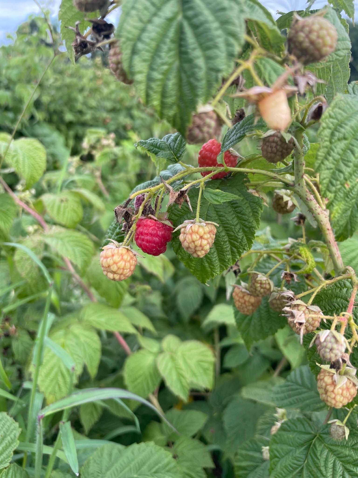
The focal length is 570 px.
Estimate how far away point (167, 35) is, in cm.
19.8
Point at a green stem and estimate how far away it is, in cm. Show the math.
Pixel: (38, 365)
Edges: (22, 467), (51, 283)
Span in pixels = √((51 − 22)² + (467 − 283)²) = 186 px
Actual span ≈ 11.3 cm
Distance = focal length × actual span / span in pixels = 570 × 11.3 / 186 = 34.6 cm
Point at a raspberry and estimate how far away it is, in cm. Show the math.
Pixel: (311, 38)
Edges: (288, 46), (336, 31)
Span in pixels = √((336 − 288)² + (46 − 31)²) = 50 px
Actual span ≈ 1.8 cm
Distance = focal length × actual span / span in pixels = 570 × 1.8 / 50 = 20.5 cm
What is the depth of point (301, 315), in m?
0.25
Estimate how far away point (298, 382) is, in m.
0.35
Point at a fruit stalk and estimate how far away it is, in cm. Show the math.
Pixel: (315, 206)
Edges: (295, 133), (339, 272)
Span in pixels = √((339 − 295)² + (272 − 133)²) = 146 px
Actual span ≈ 6.9 cm
Distance = focal length × actual span / span in pixels = 570 × 6.9 / 146 = 26.9 cm
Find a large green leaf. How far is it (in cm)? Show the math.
Pixel: (227, 230)
Edges: (194, 275), (245, 177)
Span in pixels = √((245 − 194)² + (275 − 177)²) = 110 px
Actual span ≈ 5.4 cm
Distance = focal length × actual span / span in pixels = 570 × 5.4 / 110 = 28.0 cm
